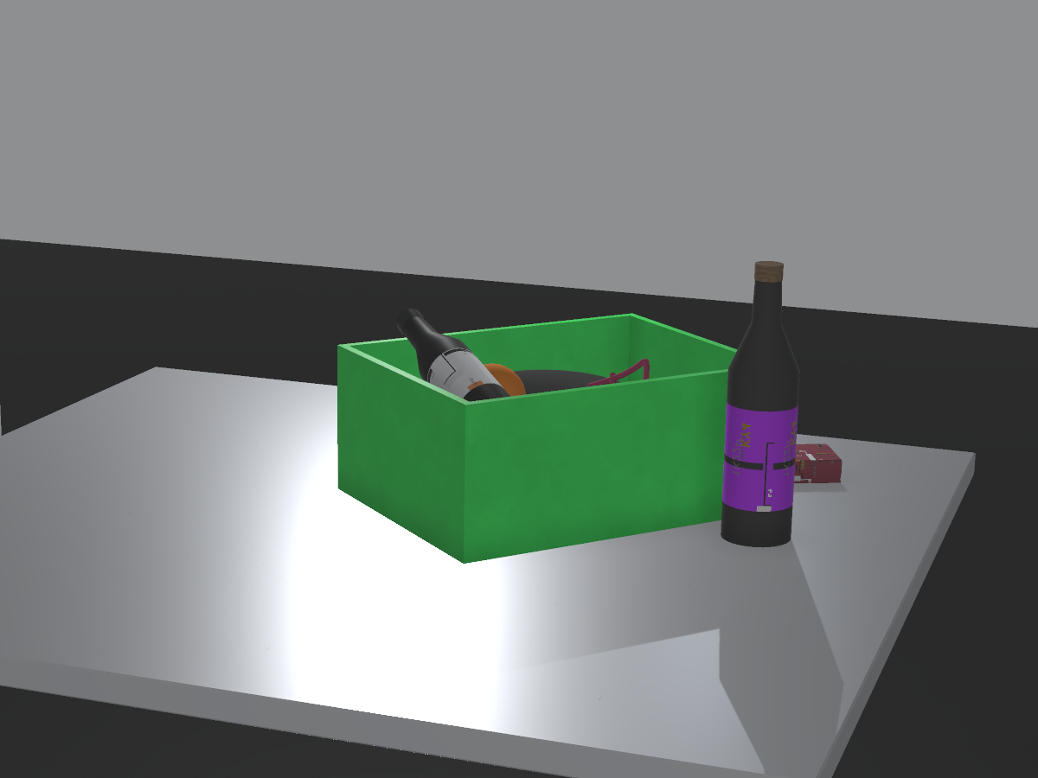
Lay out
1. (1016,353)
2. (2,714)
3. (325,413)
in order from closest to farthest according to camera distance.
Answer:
(325,413), (2,714), (1016,353)

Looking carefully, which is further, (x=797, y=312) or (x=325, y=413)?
(x=797, y=312)

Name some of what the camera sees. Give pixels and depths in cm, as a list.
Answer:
- bottle [761, 424]: 220.9 cm

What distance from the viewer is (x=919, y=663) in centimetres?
386.7

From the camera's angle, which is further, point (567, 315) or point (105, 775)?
point (567, 315)

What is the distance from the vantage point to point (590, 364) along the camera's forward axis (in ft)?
8.366

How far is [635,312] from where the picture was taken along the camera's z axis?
6.834 m

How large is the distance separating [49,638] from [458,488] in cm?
45.1

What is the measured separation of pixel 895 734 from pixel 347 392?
1.555m

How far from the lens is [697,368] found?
2451 mm

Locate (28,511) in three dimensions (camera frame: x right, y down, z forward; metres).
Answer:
(-0.541, 0.135, 2.314)

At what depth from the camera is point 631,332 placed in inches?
101.03

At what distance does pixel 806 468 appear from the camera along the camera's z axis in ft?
8.113

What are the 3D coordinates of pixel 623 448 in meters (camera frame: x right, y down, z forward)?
(0.111, 0.063, 2.242)

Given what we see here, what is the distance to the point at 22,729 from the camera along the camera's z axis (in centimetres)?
349.9

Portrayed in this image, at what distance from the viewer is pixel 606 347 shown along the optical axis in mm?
2557

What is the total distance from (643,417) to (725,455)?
9.7 cm

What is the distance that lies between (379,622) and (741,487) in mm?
453
